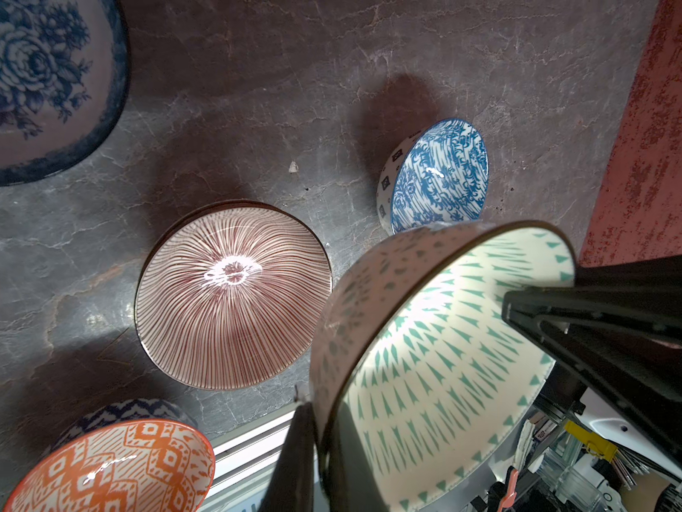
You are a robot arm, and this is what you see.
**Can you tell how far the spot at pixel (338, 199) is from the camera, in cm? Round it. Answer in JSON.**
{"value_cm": 27}

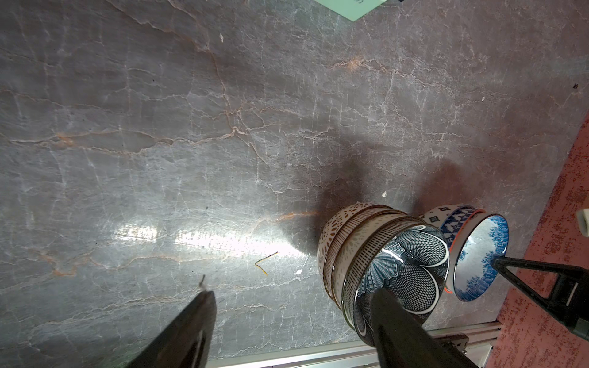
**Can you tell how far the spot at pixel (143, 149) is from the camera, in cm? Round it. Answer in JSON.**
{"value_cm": 17}

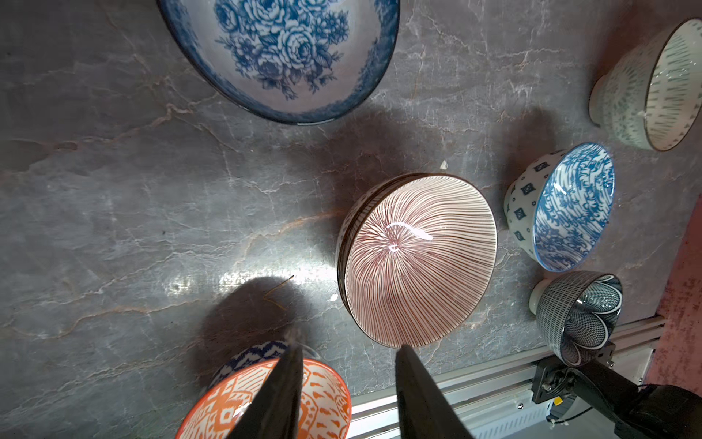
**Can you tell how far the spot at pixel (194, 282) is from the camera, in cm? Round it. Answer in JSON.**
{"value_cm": 18}

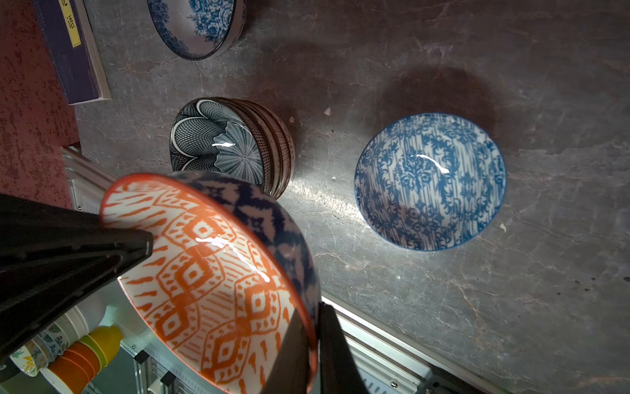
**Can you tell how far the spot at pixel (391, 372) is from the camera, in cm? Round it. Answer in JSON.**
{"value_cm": 34}

